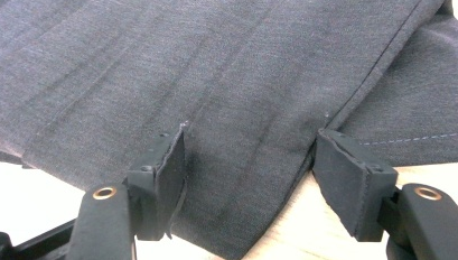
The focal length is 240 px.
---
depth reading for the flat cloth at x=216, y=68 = 153 millimeters
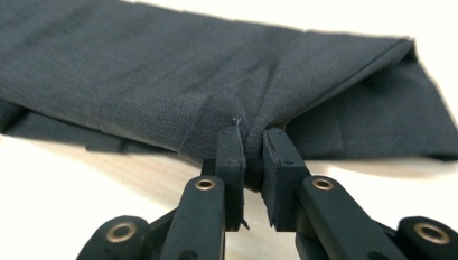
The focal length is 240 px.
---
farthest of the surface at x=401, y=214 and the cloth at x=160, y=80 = the cloth at x=160, y=80
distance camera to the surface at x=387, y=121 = 164 millimeters
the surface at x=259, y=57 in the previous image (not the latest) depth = 152 millimeters
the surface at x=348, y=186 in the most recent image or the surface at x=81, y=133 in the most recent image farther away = the surface at x=81, y=133 in the most recent image
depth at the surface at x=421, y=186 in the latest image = 150 millimeters
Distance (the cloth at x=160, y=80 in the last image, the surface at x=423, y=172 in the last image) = 188 millimeters
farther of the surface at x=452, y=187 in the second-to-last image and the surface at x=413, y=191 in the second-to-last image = the surface at x=452, y=187 in the second-to-last image
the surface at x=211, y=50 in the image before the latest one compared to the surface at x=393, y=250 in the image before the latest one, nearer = the surface at x=393, y=250 in the image before the latest one
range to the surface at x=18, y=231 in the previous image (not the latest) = 138 millimeters
